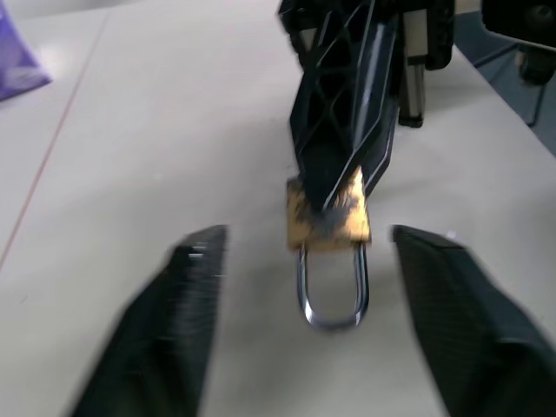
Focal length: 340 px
3D dist point (421, 55) to point (444, 271)	0.083 metres
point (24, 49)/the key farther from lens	key not visible
depth to point (40, 223)	0.234 metres
